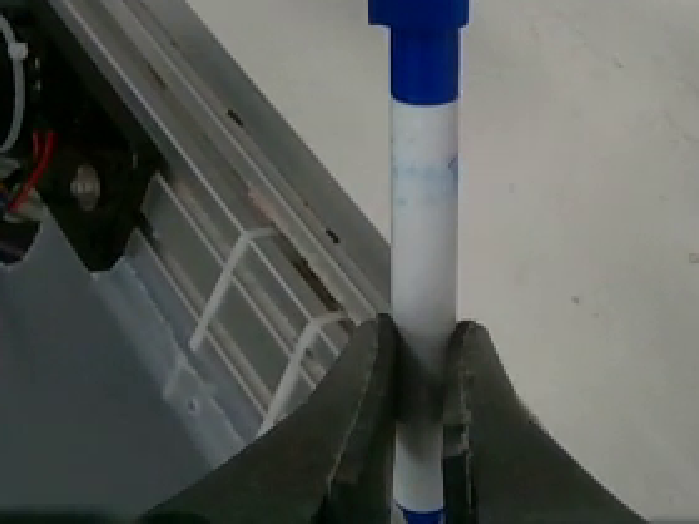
### Point x=8, y=104 — depth?
Looks like 445 mm.

### Is point x=682, y=189 or is point x=53, y=337 the farther one from the camera?
Point x=53, y=337, by depth.

### Tell me if point x=459, y=402 is nearer to the camera than 200 mm. Answer yes or no.
yes

### distance camera point x=306, y=246
It's roughly 355 mm from the lens.

### Can you tell if point x=336, y=522 is more than 40 mm away from the camera? Answer yes or no.
yes

### Between point x=306, y=246 and point x=459, y=402, how far is it?
I'd say 247 mm.

